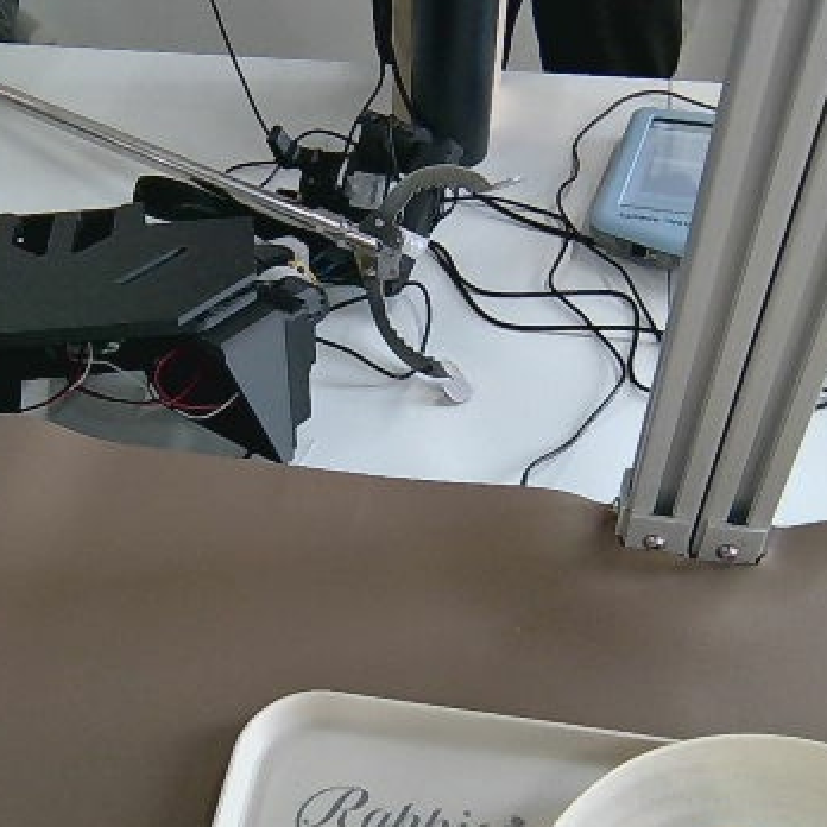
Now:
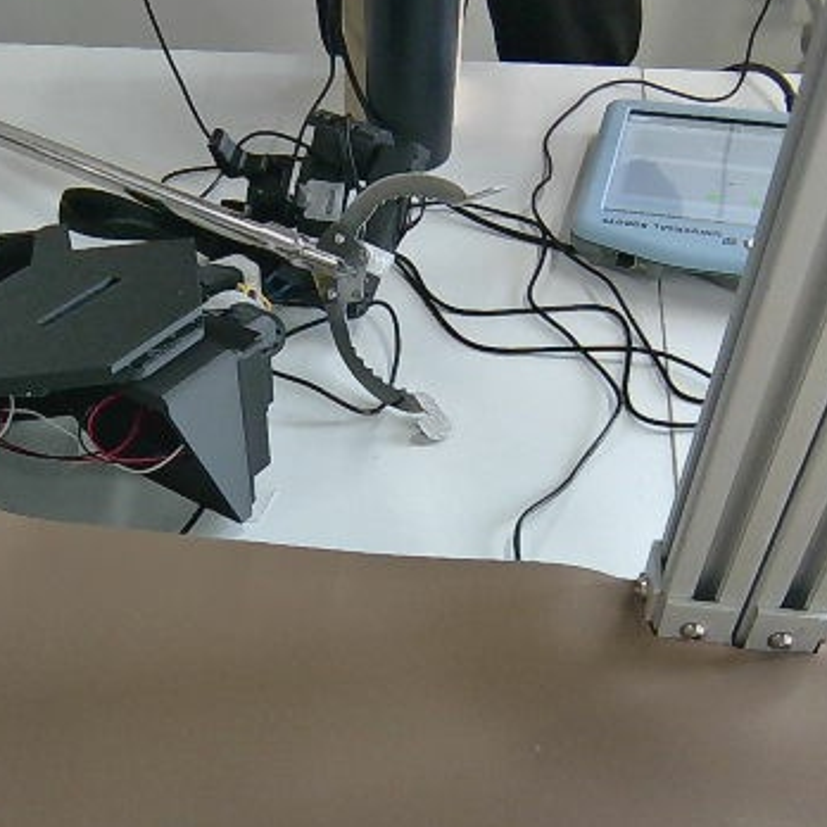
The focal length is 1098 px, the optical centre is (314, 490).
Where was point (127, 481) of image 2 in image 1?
[188, 425]
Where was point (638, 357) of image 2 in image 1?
[643, 336]
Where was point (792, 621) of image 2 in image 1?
[736, 534]
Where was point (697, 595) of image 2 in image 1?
[656, 511]
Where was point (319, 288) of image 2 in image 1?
[360, 267]
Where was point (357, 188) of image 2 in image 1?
[397, 180]
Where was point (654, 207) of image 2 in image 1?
[667, 205]
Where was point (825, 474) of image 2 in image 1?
[755, 403]
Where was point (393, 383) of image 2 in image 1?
[422, 352]
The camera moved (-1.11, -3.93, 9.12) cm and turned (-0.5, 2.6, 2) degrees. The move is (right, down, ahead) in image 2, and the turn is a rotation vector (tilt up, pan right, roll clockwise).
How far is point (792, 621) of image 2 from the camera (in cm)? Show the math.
In image 1: (736, 534)
Lens distortion: small
With the camera's turn undone = (736, 534) rotated by (0.5, -2.6, -2) degrees = (681, 510)
Disparity in x = 681 - 792 = -111 px
Pixels from centre = 681 - 314 = 367 px
Depth = (focal length · move right - pixels from centre · move ahead) / disparity = (1098 · (-1.11) - 367 · 9.12) / (-111) = (-1218.78 - 3347.04) / (-111) = -4565.82 / (-111) = 41.1 cm
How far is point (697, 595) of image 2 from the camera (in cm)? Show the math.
In image 1: (656, 511)
Lens distortion: small
With the camera's turn undone = (656, 511) rotated by (0.5, -2.6, -2) degrees = (602, 490)
Disparity in y = 490 - 595 = -105 px
Pixels from centre = 490 - 490 = 0 px
Depth = (focal length · move down - pixels from centre · move ahead) / disparity = (1098 · (-3.93) - 0 · 9.12) / (-105) = (-4315.14 - 0) / (-105) = -4315.14 / (-105) = 41.1 cm
